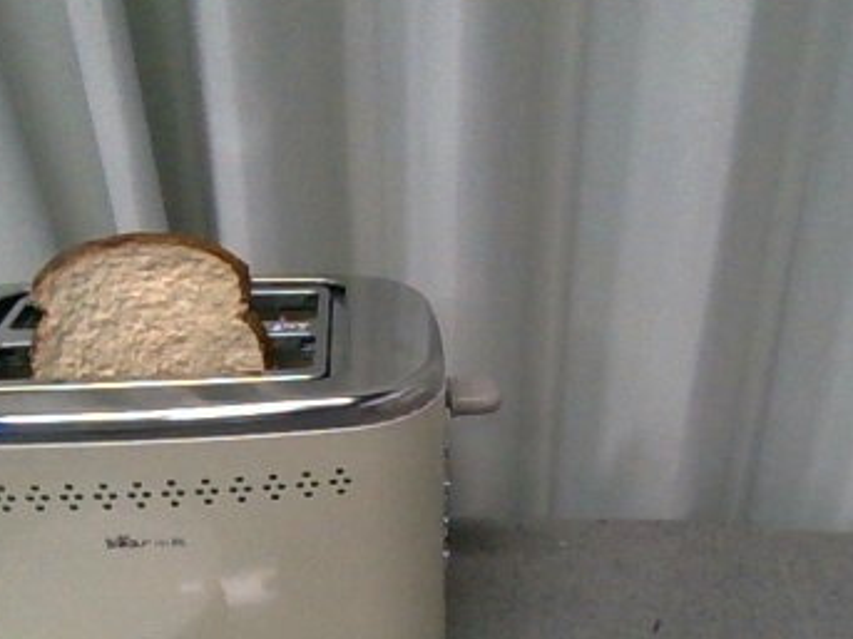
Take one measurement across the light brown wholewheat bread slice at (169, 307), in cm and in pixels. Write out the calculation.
Actual span ≈ 9.1 cm
Opposite edges: (36, 307), (252, 307)
Apparent span = 252 - 36 = 216 px
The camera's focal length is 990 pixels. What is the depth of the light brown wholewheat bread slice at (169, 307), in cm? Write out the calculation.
Distance from the camera = focal length · actual span / apparent span = 990 · 9.1 / 216 = 41.7 cm
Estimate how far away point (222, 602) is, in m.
0.429
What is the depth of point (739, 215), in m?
0.561
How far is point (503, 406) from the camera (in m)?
0.649
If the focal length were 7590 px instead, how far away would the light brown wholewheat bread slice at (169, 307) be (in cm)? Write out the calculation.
Distance from the camera = focal length · actual span / apparent span = 7590 · 9.1 / 216 = 319.8 cm
